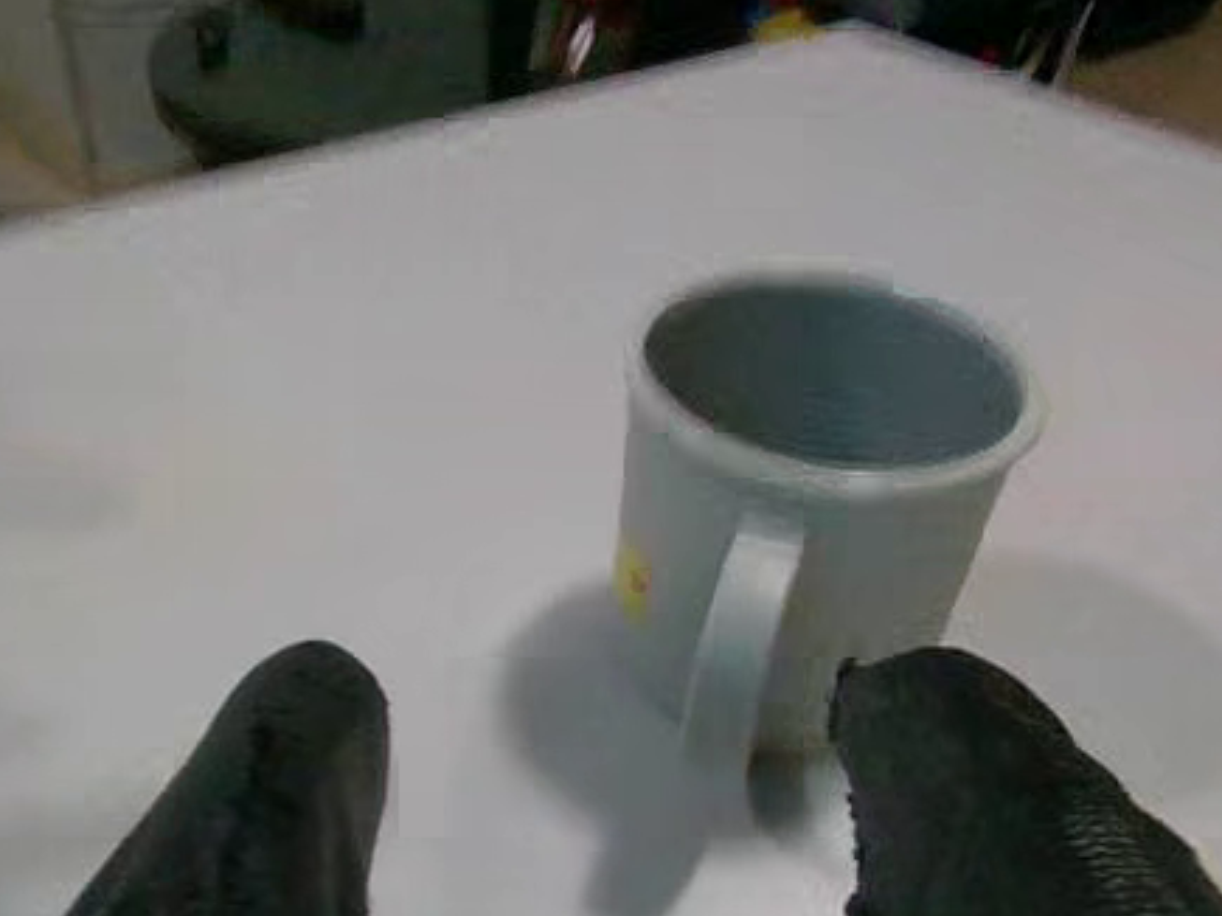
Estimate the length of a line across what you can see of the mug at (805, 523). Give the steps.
Real size ≈ 7.3 cm
Edges: (621, 509), (980, 538)
Apparent size = √((980 - 621)² + (538 - 509)²) = 360 px
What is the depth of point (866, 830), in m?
0.09
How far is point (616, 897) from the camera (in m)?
0.23
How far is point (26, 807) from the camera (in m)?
0.24
